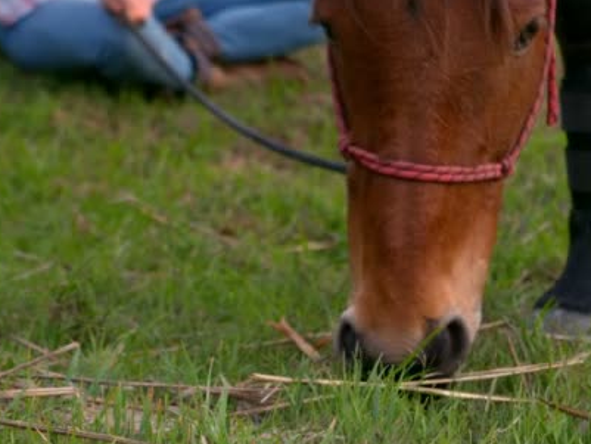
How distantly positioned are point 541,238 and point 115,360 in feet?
7.82

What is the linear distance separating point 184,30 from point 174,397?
6.85 m

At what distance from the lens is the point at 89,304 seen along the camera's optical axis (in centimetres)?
655

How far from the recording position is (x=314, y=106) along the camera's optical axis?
11250 mm

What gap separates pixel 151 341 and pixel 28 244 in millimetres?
2032

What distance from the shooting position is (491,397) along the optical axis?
15.4ft

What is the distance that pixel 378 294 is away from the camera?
4455 millimetres

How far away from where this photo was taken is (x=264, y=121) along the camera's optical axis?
36.1ft

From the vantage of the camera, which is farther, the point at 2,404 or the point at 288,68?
the point at 288,68

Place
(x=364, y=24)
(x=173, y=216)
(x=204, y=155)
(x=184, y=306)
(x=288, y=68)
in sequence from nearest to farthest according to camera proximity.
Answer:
(x=364, y=24)
(x=184, y=306)
(x=173, y=216)
(x=204, y=155)
(x=288, y=68)

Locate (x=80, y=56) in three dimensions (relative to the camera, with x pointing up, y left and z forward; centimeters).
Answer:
(75, 98, 1120)

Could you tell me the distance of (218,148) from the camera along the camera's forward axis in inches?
407

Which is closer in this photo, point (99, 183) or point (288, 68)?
point (99, 183)

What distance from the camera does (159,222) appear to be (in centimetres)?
840

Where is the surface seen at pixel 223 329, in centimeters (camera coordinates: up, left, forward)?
(-28, 19, 637)

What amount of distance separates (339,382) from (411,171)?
0.45 metres

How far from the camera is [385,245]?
4.47 metres

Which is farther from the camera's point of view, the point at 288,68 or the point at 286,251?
the point at 288,68

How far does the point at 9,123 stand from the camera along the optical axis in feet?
35.2

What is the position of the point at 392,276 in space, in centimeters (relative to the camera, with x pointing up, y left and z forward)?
(-10, -18, 444)

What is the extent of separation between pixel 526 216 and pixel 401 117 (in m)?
3.74

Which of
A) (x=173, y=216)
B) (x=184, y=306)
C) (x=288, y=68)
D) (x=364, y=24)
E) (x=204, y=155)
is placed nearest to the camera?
(x=364, y=24)

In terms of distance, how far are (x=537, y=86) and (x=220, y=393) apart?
90 centimetres
